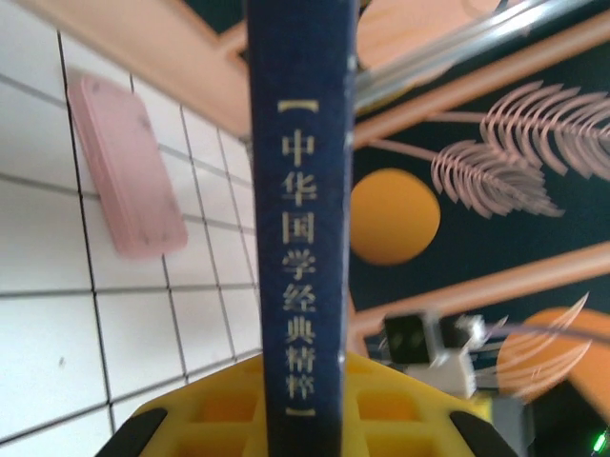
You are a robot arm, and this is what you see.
> What distance is the point at 137,29 from the camera at? Use a full sentence.
The distance between the camera and the point at 137,29 comes out to 0.48 metres.
> Let me know the depth of the point at 250,351. Use a full sentence.
The point at 250,351 has a depth from the camera of 0.55 metres.
> Of the point at 24,336 and the point at 590,310, which one is farther from the camera? Use a full sentence.
From the camera's viewpoint, the farther of the point at 590,310 and the point at 24,336 is the point at 590,310.
> Is the separation between the point at 193,241 and the camera under 1 metre? Answer yes or no.
Yes.
> Quick one: depth of the point at 25,433? Use a full sentence.
The photo places the point at 25,433 at a depth of 0.26 metres.
> Work out how far the point at 590,310 is from the point at 24,336. Use a full sentence.
The distance from the point at 590,310 to the point at 24,336 is 0.71 metres.
> Estimate depth: the point at 368,149. Use a full sentence.
From the viewpoint of this photo, the point at 368,149 is 0.74 metres away.
